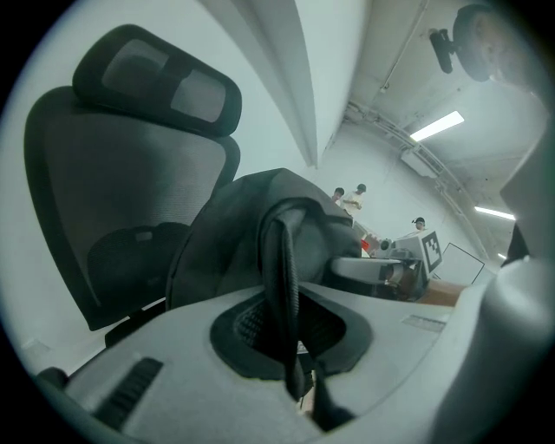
- How much distance lies between point x=373, y=118 and point x=381, y=173, point to point?
A. 7.1 ft B. 4.7 ft
- B. 4.7 ft
- What's the z-distance of point x=230, y=138 from the camera?
A. 0.5 ft B. 1.1 ft
- B. 1.1 ft
- Let me know the depth of point x=166, y=159.
A. 1.1 ft B. 0.5 ft C. 0.8 ft
- C. 0.8 ft
- Estimate the distance between the camera and point x=373, y=118.
A. 7.3 ft B. 10.3 ft
- A. 7.3 ft
- What distance separates point x=381, y=173 from the camera?
A. 2.4 ft B. 4.8 ft C. 9.5 ft D. 1.2 ft
- C. 9.5 ft
- Camera-to-point x=291, y=146 range?
A. 2.9 ft B. 4.1 ft
- B. 4.1 ft
- Tell me the distance between point x=166, y=159 and point x=370, y=205.
A. 7.1 ft B. 23.4 ft C. 12.9 ft D. 3.9 ft
- C. 12.9 ft
- Give me the range from the camera to point x=342, y=165.
A. 10.3 ft B. 22.4 ft C. 4.8 ft D. 2.2 ft
- A. 10.3 ft
